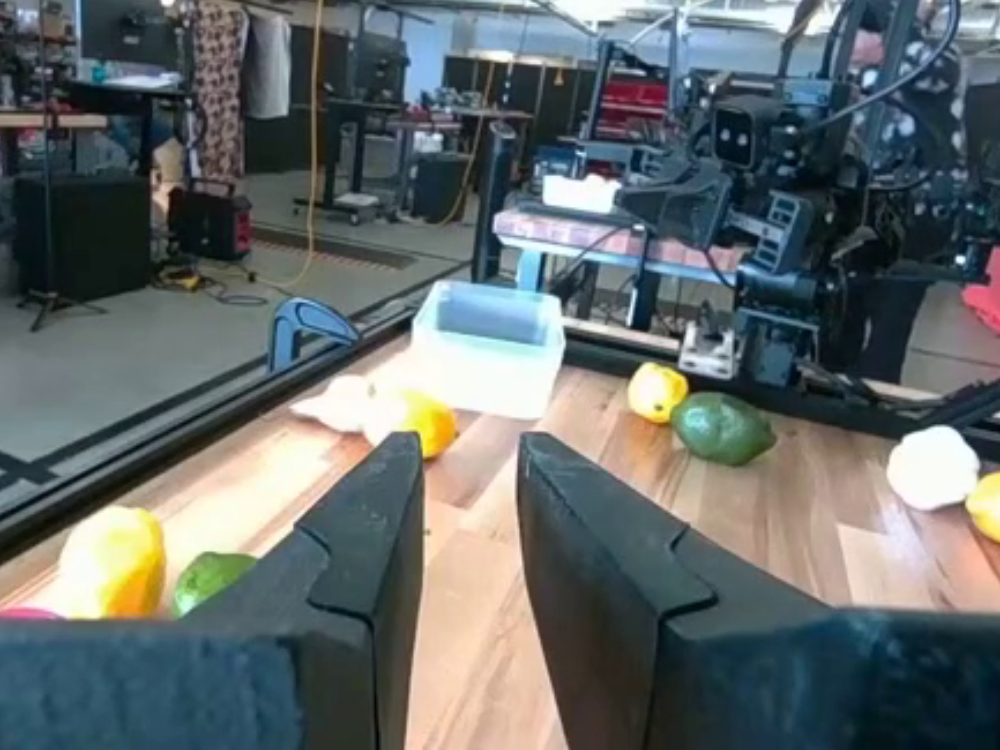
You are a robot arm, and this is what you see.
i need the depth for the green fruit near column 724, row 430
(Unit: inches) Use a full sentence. Along the camera's viewing axis, the green fruit near column 724, row 430 is 22.2 in out.
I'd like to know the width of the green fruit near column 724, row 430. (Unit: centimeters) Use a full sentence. Edge to edge, the green fruit near column 724, row 430 spans 5.0 cm.
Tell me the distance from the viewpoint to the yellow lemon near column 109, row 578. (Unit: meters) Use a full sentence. The z-distance from the camera to the yellow lemon near column 109, row 578 is 0.318 m.
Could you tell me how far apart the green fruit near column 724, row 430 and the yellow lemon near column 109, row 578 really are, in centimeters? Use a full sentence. The distance from the green fruit near column 724, row 430 to the yellow lemon near column 109, row 578 is 44.3 cm.
